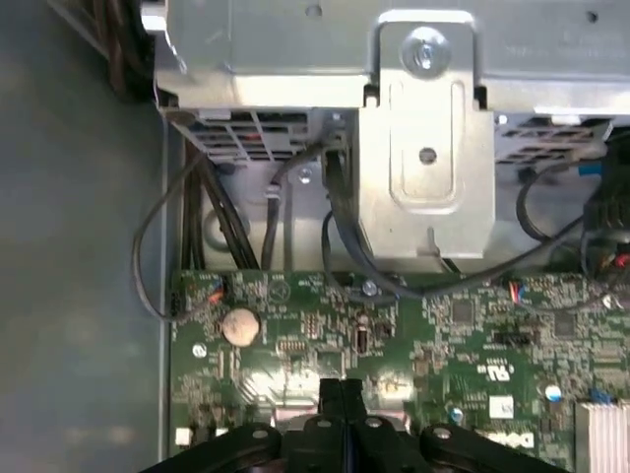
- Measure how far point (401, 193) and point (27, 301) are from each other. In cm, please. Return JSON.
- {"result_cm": 11.7}
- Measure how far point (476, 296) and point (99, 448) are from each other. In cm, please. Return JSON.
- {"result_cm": 19.3}
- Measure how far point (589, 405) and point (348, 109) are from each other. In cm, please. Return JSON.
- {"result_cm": 20.6}
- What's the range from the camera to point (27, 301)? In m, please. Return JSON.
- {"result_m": 0.105}
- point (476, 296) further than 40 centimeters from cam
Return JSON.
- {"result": false}
